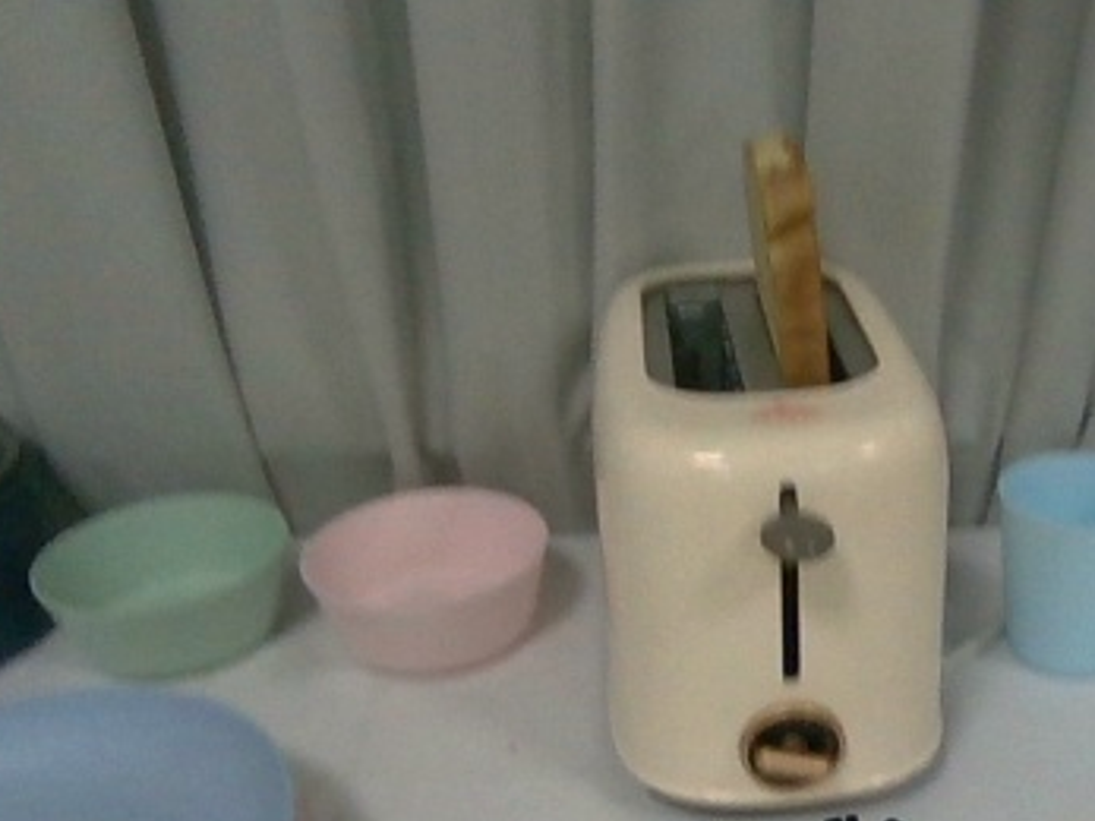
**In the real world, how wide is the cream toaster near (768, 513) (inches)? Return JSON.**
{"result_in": 5}

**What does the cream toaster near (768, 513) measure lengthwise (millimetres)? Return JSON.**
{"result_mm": 196}

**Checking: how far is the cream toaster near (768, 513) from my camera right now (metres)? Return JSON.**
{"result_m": 0.43}

